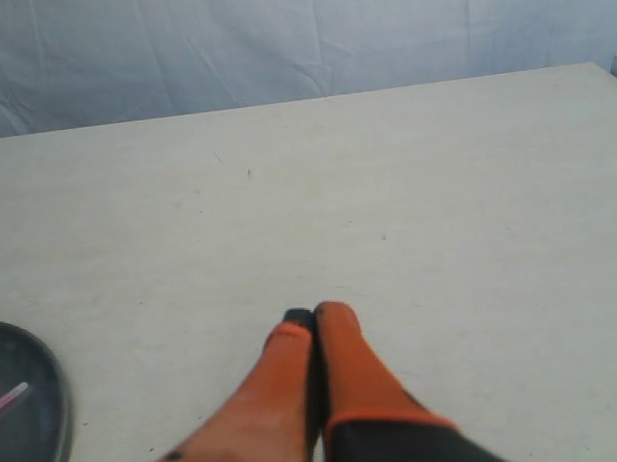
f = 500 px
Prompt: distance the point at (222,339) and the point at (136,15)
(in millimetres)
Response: 473 mm.

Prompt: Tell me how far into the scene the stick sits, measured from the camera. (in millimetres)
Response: 299 mm.

